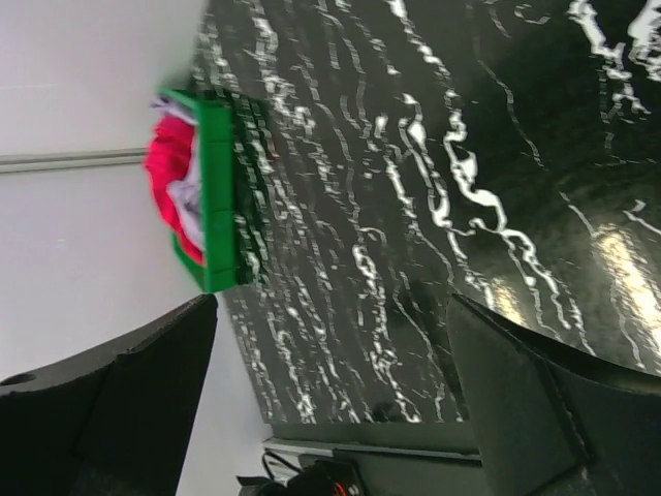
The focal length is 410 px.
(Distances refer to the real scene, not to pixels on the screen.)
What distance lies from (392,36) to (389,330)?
0.289 meters

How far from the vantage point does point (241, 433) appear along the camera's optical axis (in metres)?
0.867

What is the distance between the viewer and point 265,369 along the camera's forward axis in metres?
0.777

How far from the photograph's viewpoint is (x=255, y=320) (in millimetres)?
773

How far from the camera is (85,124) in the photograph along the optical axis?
827mm

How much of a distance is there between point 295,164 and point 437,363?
1.002 feet

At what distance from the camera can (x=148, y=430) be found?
0.317 feet

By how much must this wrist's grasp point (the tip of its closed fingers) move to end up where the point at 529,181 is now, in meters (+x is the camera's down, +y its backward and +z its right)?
(-0.069, -0.130, 0.137)

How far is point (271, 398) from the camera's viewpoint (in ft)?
2.588

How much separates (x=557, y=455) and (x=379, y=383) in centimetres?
41.6

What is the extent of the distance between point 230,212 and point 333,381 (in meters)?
0.361

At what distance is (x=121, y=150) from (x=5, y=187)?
0.787ft

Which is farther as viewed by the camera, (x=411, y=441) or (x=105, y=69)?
(x=105, y=69)

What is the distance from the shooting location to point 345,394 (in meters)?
0.550

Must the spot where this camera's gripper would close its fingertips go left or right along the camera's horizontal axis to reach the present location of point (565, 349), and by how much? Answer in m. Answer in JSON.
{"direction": "right", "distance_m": 0.056}

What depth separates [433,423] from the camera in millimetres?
415

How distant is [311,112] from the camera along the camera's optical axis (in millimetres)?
481

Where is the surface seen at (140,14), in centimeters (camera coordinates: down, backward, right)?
(-38.4, -64.7, -31.3)

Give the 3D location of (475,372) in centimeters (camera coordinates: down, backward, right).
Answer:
(3.6, -12.2, 4.3)

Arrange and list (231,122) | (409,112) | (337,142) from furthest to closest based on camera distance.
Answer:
(231,122) > (337,142) > (409,112)

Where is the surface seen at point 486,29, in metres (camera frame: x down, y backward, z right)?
(-0.157, -0.282, 0.107)

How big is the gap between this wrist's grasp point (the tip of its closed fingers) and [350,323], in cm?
36.1

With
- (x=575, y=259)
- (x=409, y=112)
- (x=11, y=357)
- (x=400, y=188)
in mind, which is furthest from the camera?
(x=11, y=357)

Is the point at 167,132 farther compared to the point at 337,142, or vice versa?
the point at 167,132

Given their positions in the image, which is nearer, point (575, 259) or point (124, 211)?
point (575, 259)

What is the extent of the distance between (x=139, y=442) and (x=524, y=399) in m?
0.089

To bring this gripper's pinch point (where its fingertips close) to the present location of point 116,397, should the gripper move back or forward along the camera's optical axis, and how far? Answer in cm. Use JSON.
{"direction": "back", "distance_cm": 6.7}
